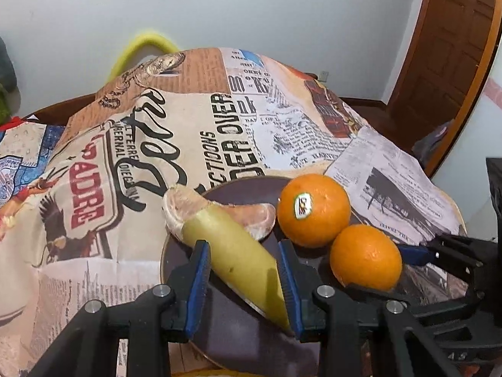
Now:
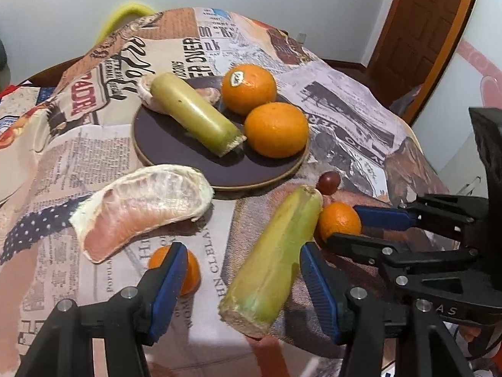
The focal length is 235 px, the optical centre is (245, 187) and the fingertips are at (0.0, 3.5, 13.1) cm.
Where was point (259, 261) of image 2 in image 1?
out of view
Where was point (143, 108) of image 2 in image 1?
[173, 239]
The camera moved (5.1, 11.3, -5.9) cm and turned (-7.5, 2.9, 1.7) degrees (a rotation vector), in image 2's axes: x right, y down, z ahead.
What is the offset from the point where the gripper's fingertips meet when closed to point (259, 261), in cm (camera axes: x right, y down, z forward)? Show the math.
Match in image 1: out of view, so can't triangulate
Depth ≈ 13.6 cm
Right of the camera ≈ 0.9 cm
Down from the camera ≈ 4.5 cm
Offset = (right, down, depth) − fingertips = (0.9, 4.5, 13.6) − (0.0, 3.5, 13.1) = (0.9, 1.0, 0.5) cm
Would the fingertips close on that exact spot? maybe
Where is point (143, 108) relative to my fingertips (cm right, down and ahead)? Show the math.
Match in image 1: (173, 239)
Lens distortion: too large to triangulate
Depth ≈ 24.4 cm
Right of the camera ≈ -11.9 cm
Down from the camera ≈ -9.1 cm
Offset = (right, down, depth) − fingertips = (-11.9, -9.1, 24.4) − (0.0, 3.5, 13.1) = (-11.9, -12.6, 11.3) cm
Would the fingertips close on that exact spot? no
